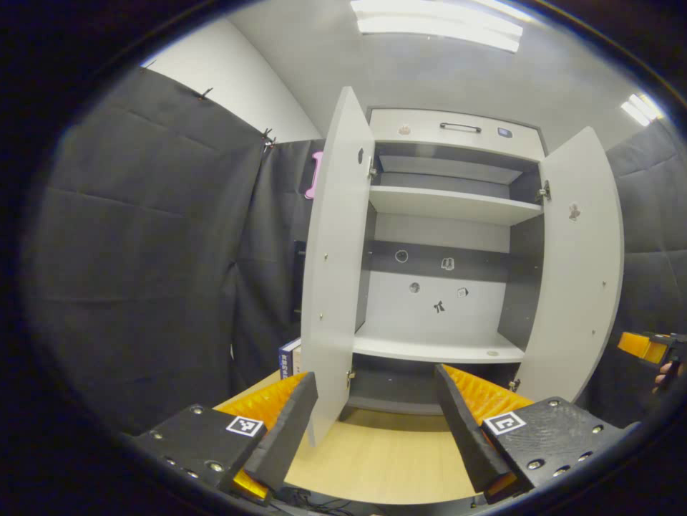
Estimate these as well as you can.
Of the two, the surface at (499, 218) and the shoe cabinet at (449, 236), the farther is the shoe cabinet at (449, 236).
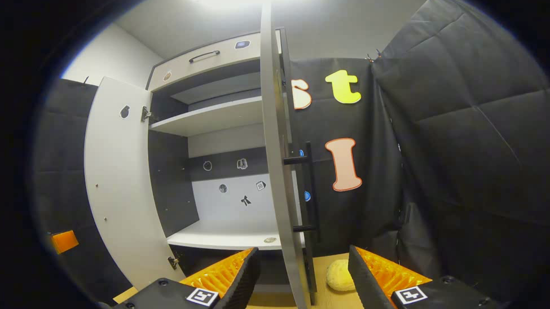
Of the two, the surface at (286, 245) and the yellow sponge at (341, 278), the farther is the yellow sponge at (341, 278).
